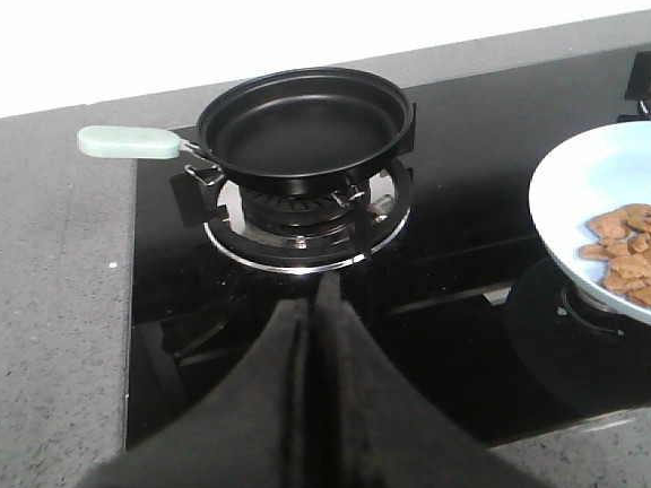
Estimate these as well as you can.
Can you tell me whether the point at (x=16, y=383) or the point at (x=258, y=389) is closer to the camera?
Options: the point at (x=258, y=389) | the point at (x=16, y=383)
the point at (x=258, y=389)
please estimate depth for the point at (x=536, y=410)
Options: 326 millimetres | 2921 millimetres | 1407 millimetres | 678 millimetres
326 millimetres
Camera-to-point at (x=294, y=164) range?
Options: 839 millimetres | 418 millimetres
418 millimetres
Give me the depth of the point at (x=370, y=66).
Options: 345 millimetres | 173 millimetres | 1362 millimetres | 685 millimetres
685 millimetres
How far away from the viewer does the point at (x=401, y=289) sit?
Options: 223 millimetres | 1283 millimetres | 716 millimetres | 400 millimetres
400 millimetres
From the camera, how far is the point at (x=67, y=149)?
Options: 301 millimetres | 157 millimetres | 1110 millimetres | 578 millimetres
578 millimetres
